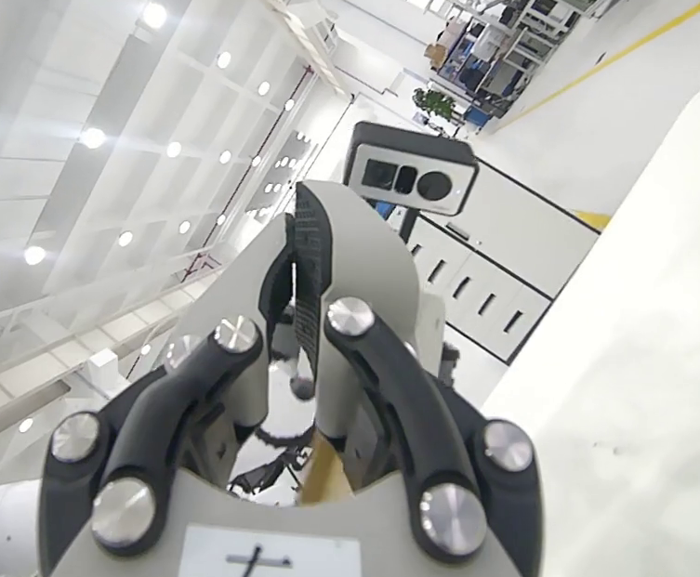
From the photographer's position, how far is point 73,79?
347.0 centimetres

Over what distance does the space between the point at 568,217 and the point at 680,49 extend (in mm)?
1243

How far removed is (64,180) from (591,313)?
4983mm

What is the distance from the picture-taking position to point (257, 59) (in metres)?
5.737

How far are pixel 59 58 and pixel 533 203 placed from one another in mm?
3870

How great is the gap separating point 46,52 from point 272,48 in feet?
11.512

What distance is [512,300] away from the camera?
2.400 metres

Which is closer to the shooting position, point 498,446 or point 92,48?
point 498,446

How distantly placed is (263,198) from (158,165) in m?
2.204

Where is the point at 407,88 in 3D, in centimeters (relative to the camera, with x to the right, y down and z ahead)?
(91.2, -296.0, 636.6)

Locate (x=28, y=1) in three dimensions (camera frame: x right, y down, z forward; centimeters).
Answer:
(-262.9, -235.6, 287.2)

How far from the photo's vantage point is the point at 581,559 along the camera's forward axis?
32.9 centimetres

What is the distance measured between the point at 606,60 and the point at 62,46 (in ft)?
15.122

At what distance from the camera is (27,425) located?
473.0 centimetres

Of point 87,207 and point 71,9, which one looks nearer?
point 71,9

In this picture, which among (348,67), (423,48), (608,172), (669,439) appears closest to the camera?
(669,439)

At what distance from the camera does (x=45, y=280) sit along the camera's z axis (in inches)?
185.61

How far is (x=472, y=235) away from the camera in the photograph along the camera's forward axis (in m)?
2.335

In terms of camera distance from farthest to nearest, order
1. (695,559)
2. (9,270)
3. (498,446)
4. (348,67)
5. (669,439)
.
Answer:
(348,67) → (9,270) → (669,439) → (695,559) → (498,446)

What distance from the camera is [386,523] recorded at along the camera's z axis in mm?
81

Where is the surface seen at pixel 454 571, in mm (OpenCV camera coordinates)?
(16, 44, 79)

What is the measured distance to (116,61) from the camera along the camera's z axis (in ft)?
12.662

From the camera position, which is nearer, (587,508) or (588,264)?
(587,508)
